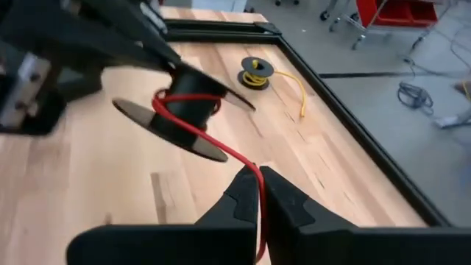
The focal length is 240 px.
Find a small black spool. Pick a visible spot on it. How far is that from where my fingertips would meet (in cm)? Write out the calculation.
Where the fingertips would meet: at (259, 174), depth ≈ 10.9 cm
Small black spool: at (263, 71), depth ≈ 46.9 cm
Forward = object depth - fingertip depth = 46.9 - 10.9 = 36.0 cm
Right of the fingertips ≈ 4.3 cm
Down from the fingertips ≈ -14.2 cm
Straight-line distance = √(forward² + right² + down²) = √(36.0² + 4.3² + (-14.2)²) = 38.9 cm
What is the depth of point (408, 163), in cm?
159.5
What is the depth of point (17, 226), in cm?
23.6
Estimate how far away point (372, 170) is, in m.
0.396
